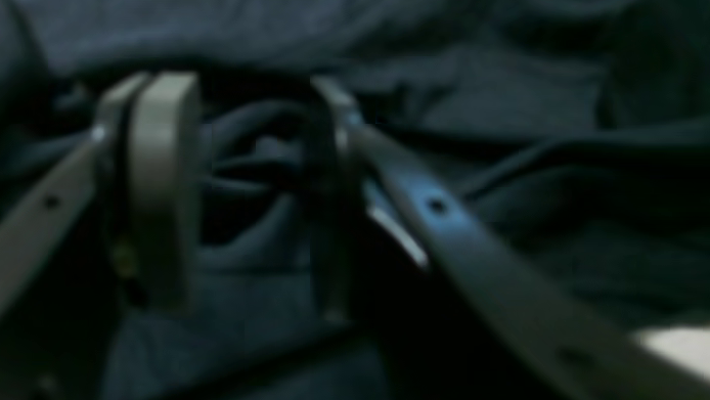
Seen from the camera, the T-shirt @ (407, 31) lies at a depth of 21.9 centimeters.
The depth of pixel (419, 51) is 22.2 centimeters.
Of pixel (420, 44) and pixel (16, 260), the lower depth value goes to pixel (16, 260).
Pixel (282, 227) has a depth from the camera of 19.4 centimeters.
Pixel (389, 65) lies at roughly 21.6 centimeters from the camera.
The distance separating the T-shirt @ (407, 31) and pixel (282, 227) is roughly 9.0 centimeters.
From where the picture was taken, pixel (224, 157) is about 19.8 centimeters away.
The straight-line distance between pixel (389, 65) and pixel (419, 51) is 1.5 centimeters.
